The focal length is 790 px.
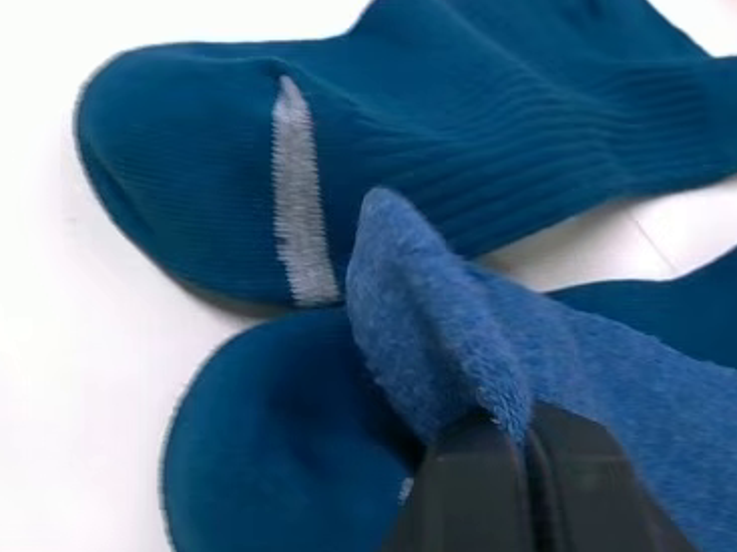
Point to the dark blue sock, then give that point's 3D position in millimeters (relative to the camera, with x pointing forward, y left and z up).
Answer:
(286, 500), at (113, 12, -33)

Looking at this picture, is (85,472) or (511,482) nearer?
(511,482)

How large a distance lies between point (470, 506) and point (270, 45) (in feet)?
0.45

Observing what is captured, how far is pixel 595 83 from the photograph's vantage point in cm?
21.5

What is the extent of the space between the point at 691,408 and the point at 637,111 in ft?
0.32

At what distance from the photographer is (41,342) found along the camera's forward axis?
0.13m

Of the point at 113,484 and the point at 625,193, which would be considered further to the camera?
the point at 625,193

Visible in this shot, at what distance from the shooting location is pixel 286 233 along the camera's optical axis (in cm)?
14.1

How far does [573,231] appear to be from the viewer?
0.596 ft

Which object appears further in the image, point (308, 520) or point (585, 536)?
point (308, 520)

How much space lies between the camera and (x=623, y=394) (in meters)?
0.14

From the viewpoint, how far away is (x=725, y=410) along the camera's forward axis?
14.8 centimetres

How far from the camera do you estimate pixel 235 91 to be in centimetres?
14.5

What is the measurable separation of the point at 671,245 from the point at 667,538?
0.14 metres

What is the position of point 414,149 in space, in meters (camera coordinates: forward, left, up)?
(0.148, -0.009, 0.023)

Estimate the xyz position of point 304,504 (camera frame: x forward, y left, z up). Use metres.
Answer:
(0.112, 0.009, -0.033)

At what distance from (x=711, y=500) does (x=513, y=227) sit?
0.06 m

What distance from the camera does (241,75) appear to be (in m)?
0.15
